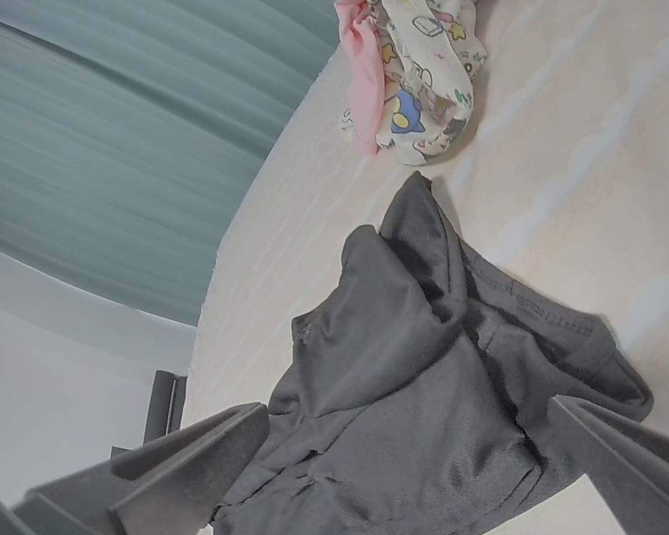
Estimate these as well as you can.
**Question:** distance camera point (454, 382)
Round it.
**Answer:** Maybe 0.14 m.

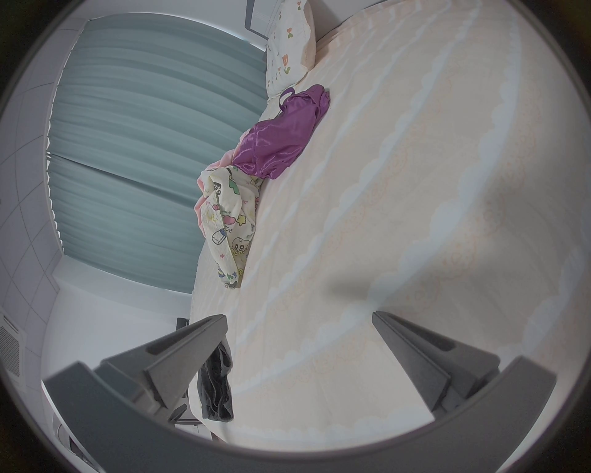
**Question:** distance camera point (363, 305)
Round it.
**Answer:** Maybe 0.10 m.

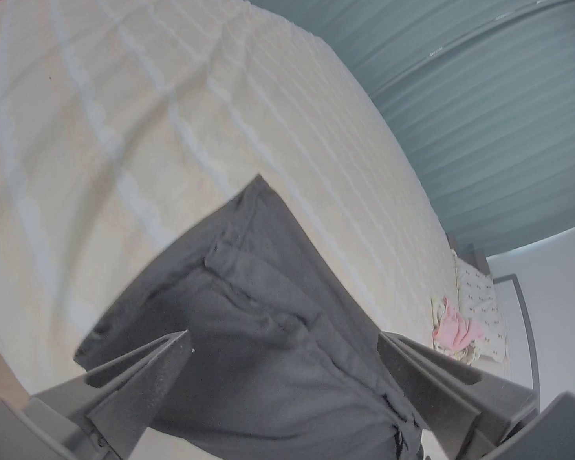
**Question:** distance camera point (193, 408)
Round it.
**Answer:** Maybe 0.10 m.

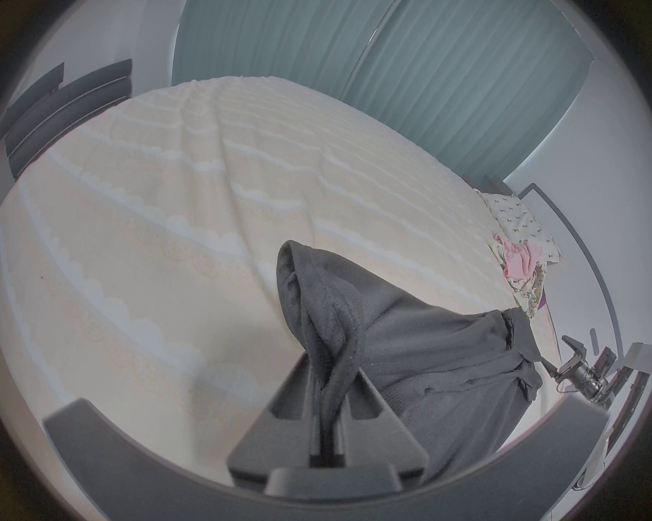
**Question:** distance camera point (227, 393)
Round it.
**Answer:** Maybe 0.07 m.

